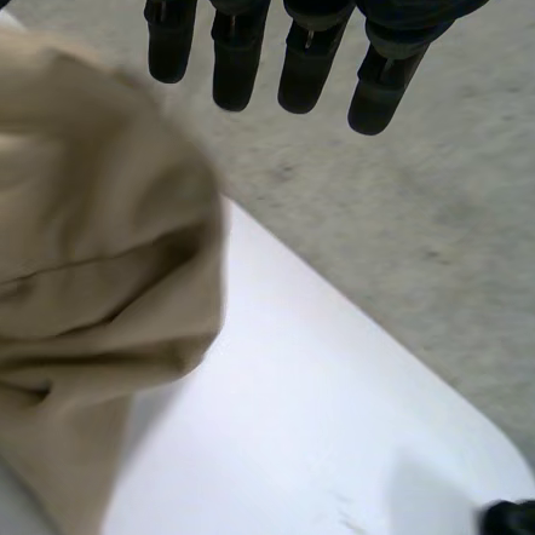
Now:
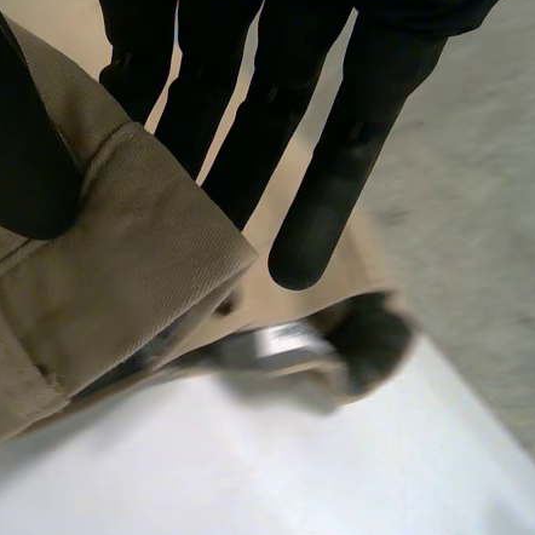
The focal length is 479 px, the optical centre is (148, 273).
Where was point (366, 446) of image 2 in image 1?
[221, 443]
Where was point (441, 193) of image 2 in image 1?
[323, 139]
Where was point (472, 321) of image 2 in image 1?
[379, 267]
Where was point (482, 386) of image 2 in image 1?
[401, 331]
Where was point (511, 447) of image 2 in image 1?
[435, 388]
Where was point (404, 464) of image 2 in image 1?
[278, 450]
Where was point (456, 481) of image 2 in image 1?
[354, 450]
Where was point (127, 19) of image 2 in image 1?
out of view
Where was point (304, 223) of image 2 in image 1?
moved
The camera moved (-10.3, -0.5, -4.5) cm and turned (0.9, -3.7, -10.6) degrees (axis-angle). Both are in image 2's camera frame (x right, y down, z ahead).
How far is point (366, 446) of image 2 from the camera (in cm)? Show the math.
Same point in image 1: (221, 443)
Lens distortion: small
Without the rotation = (221, 443) rotated by (-0.9, 3.7, 10.6) degrees = (219, 467)
Shift in x = 219 − 366 = -147 px
Pixels from centre = 219 − 148 = 71 px
Depth = (focal length × move right − pixels from centre × move ahead) ÷ shift = (479 × (-10.3) − 71 × (-4.5)) ÷ (-147) = (-4933.7 − (-319.5)) ÷ (-147) = -4614.2 ÷ (-147) = 31.4 cm
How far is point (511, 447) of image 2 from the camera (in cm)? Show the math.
Same point in image 1: (435, 388)
Lens distortion: too large to triangulate
Depth by eye ≈ 58.2 cm
